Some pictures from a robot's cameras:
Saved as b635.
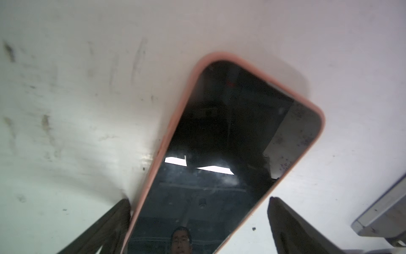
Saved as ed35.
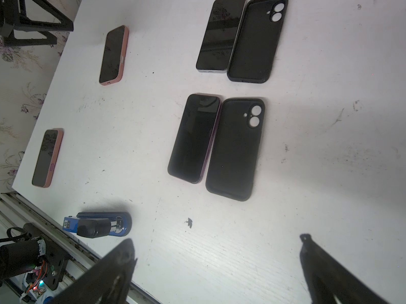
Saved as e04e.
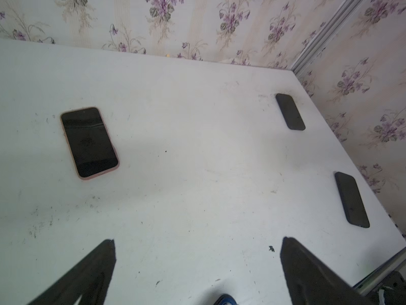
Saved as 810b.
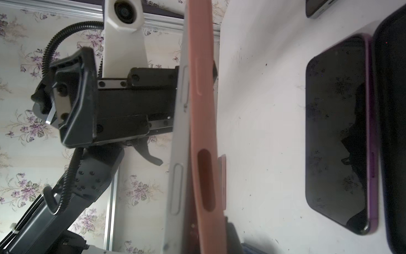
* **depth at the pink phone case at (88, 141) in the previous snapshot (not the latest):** 341 millimeters
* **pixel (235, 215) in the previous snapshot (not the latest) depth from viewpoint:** 385 millimeters
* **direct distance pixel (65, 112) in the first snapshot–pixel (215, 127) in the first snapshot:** 71 millimeters
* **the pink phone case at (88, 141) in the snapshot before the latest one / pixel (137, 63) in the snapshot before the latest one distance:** 278 millimeters
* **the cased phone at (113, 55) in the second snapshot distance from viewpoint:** 457 millimeters
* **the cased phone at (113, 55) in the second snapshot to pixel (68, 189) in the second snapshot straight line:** 335 millimeters
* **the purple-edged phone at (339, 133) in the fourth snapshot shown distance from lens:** 152 millimeters
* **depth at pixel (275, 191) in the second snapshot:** 236 millimeters
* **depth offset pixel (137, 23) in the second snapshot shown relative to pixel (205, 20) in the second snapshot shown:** 100 millimeters
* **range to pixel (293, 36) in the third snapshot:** 701 millimeters
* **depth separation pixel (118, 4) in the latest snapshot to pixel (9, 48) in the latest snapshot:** 548 millimeters
